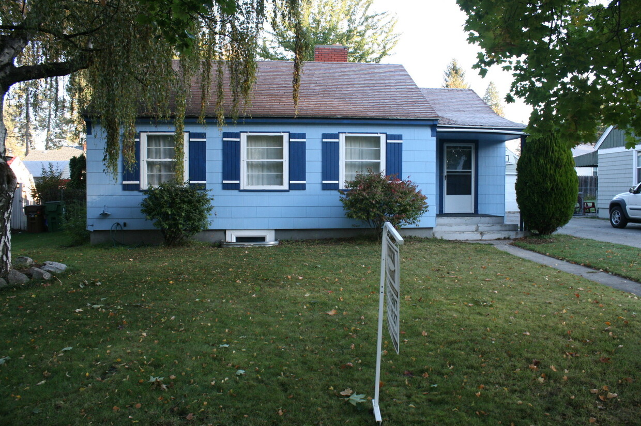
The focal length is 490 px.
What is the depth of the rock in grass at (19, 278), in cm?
717.0
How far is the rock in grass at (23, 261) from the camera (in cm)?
809.4
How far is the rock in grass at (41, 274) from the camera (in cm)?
747.7
